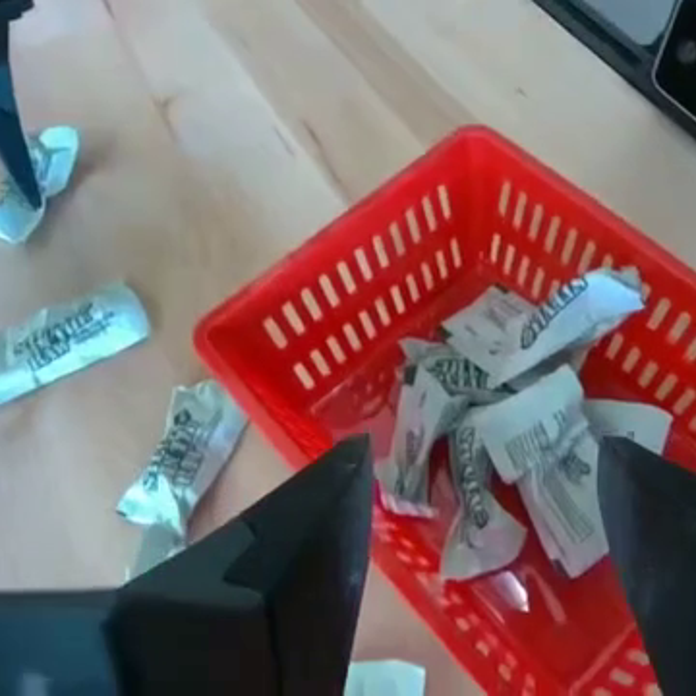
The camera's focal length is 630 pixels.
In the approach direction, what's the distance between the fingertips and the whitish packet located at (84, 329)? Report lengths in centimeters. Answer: About 12.6 centimeters, forward only.
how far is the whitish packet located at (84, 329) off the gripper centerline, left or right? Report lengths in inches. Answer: Should be 5.6 inches left.
